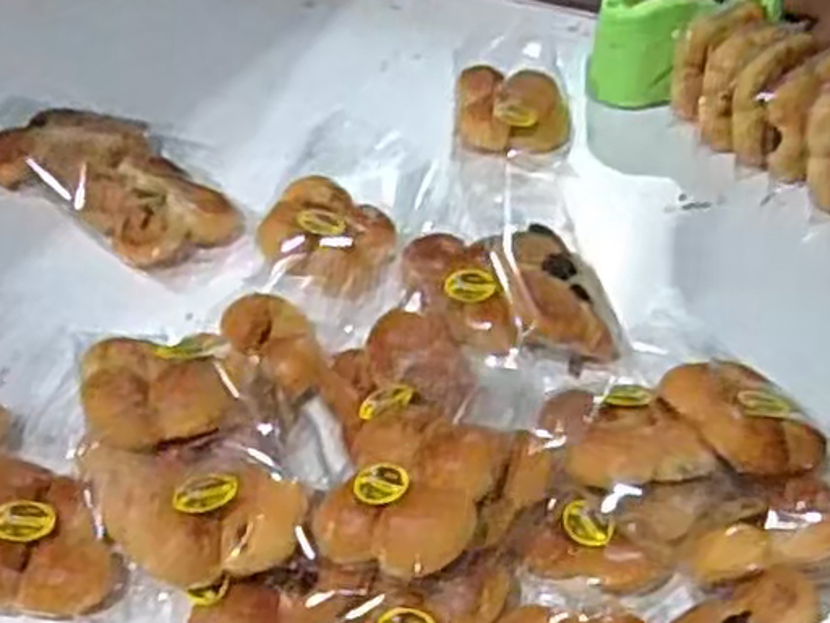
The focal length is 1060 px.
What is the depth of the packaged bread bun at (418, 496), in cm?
69.5
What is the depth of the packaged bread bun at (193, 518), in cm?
69.5
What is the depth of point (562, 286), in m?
0.809
